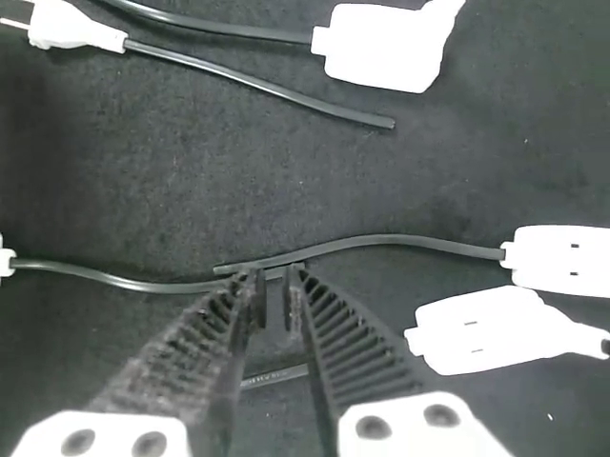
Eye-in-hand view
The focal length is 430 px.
What's the straight distance from the flat white outlet socket at (561, 262) over to the surface at (254, 32), in mm? -> 168 millimeters.
How far is the flat white outlet socket at (561, 262) from where the picture was taken, in mm? -> 180 millimeters.
How far do you reckon the surface at (142, 108) is from the surface at (457, 301), in mm? -> 168 millimeters.
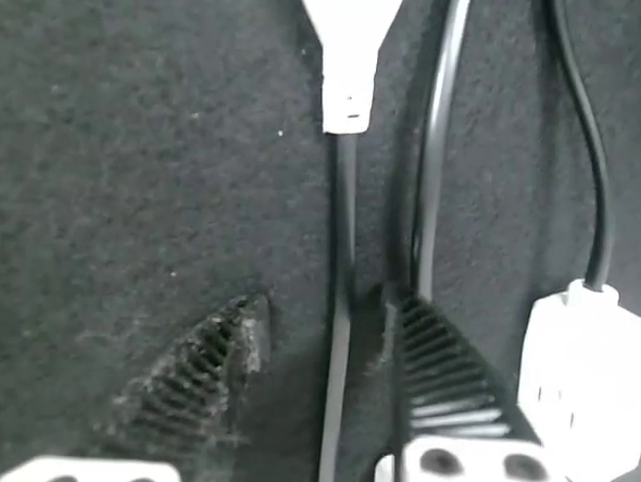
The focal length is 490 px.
What's the straight distance from the white socket block at (589, 368) over to the white plug at (350, 41), in mm? -> 101 millimeters.
How far is the white socket block at (589, 368) from where the picture was taken, in mm? -> 128 millimeters.
How far do you reckon the surface at (367, 193) is from the surface at (126, 87), in mm? -> 54 millimeters.
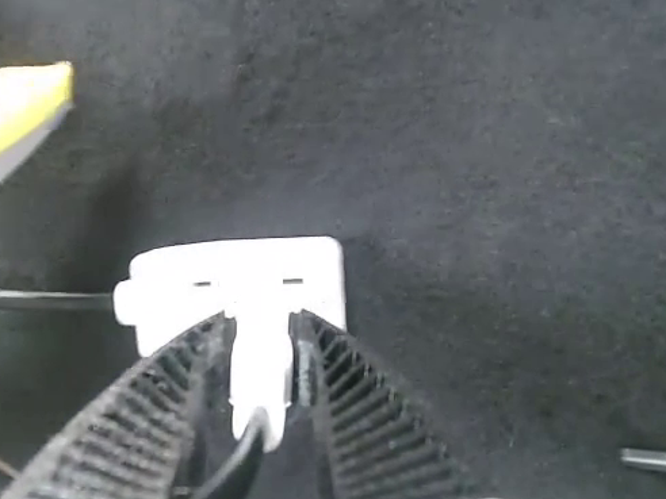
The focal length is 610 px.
What's the straight distance from the surface at (647, 181) over to the white plug at (238, 277), in mm? -> 97 millimeters.
How far is the surface at (48, 169) from where the picture was taken, in mm? -> 165 millimeters.
How far do you reckon the surface at (247, 310) is from the surface at (22, 292), in mm? -> 77 millimeters.
